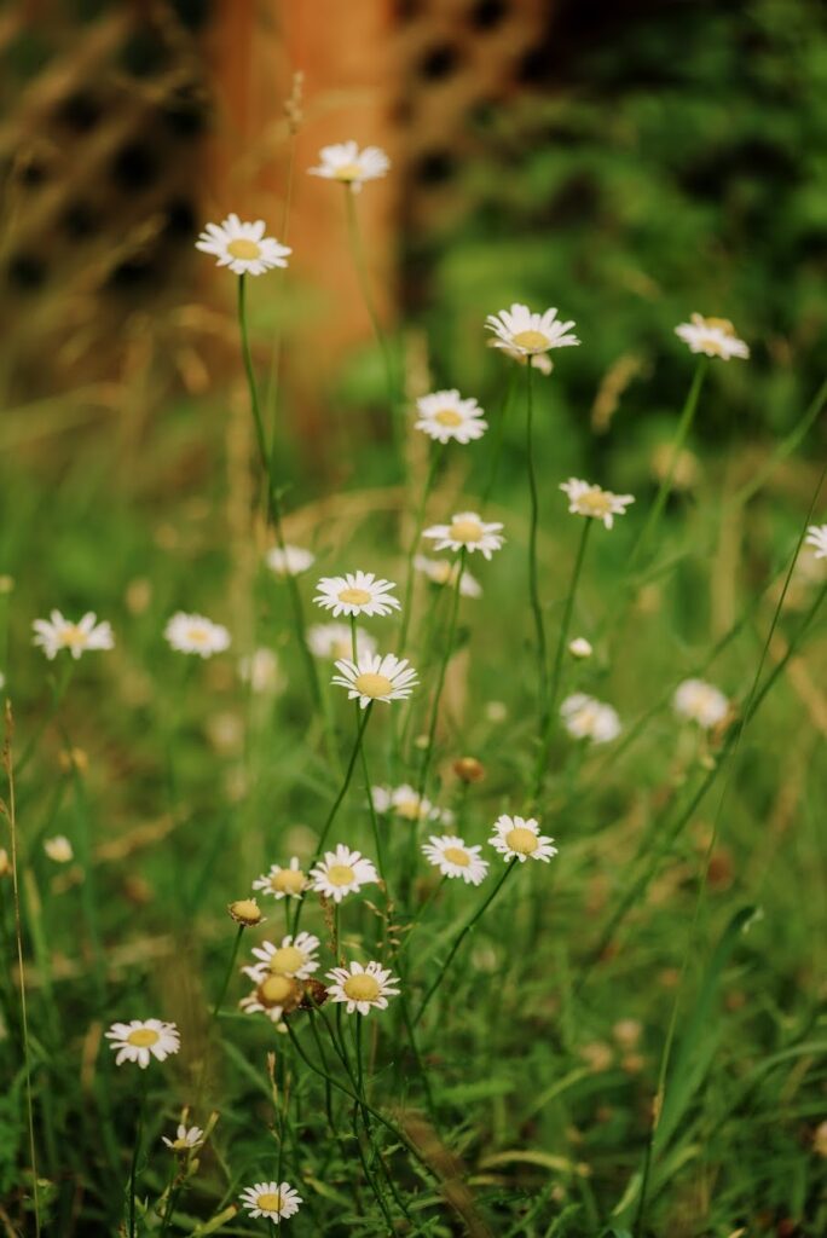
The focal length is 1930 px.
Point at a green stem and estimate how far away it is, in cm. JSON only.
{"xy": [532, 561], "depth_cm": 80.7}
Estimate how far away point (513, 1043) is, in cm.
88.8
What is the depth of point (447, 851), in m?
0.739
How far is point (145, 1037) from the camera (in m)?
0.716
